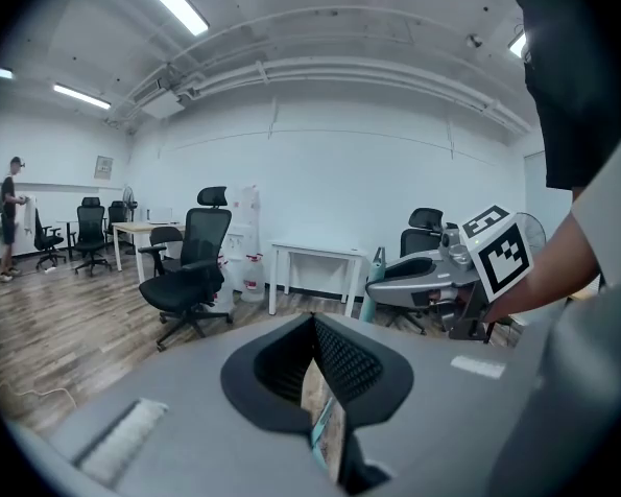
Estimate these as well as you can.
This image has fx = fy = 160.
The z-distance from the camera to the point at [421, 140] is 1.5 metres.
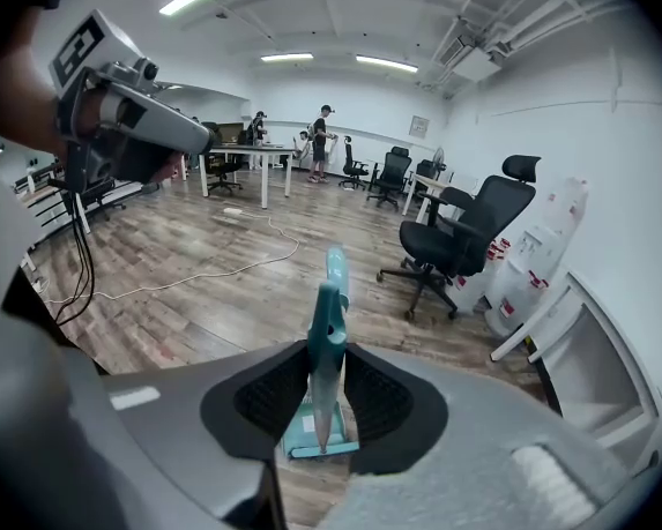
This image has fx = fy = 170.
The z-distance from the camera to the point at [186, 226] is 1.5 metres.
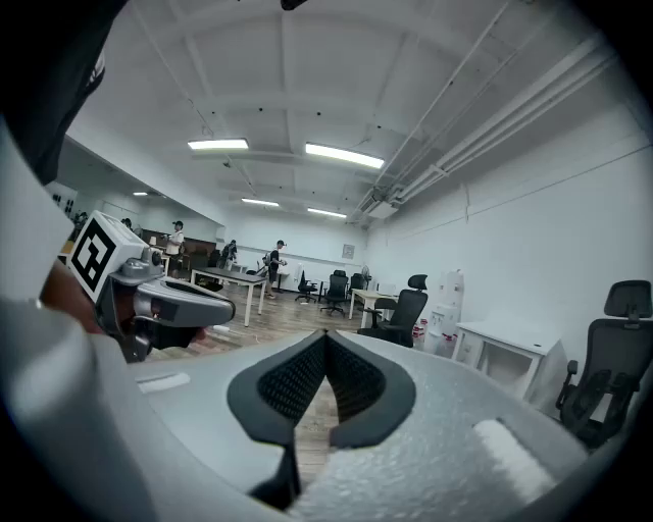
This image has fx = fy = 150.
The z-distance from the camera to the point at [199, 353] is 1.2 metres.
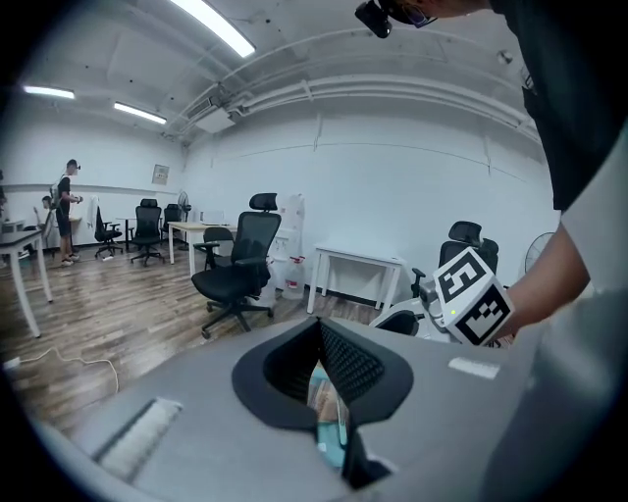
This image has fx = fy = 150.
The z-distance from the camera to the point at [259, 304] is 1.5 metres.
